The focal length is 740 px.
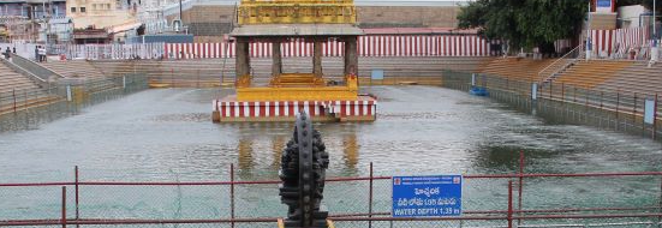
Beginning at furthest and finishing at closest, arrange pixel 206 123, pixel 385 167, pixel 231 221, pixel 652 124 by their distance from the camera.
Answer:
pixel 206 123
pixel 652 124
pixel 385 167
pixel 231 221

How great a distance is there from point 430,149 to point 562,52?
1406 inches

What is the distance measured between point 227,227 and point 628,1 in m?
43.8

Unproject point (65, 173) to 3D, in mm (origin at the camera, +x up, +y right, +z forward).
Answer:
(-1543, -6908, 19142)

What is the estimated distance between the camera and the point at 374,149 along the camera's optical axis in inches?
915

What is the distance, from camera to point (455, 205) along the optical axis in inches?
447

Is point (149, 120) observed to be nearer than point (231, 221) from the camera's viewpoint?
No

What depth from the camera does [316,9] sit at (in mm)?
33066

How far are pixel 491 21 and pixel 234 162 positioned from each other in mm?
35819

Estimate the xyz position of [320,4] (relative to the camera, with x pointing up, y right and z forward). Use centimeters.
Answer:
(496, -50, 3306)

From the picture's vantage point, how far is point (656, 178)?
690 inches

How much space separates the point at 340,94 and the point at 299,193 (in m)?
26.4

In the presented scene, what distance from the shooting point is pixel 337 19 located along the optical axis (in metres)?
33.3

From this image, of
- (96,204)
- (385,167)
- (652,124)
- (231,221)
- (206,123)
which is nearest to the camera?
(231,221)

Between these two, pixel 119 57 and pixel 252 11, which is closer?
pixel 252 11

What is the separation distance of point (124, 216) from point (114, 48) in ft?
173

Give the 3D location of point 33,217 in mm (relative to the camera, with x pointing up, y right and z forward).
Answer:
(-1952, -5607, 13867)

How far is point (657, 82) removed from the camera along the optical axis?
35.3m

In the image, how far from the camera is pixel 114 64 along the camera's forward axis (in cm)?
6055

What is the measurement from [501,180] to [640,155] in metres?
6.56

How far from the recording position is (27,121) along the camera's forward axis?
32.0 meters

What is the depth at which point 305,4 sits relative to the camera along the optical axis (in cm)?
3290

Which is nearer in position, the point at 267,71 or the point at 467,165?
the point at 467,165
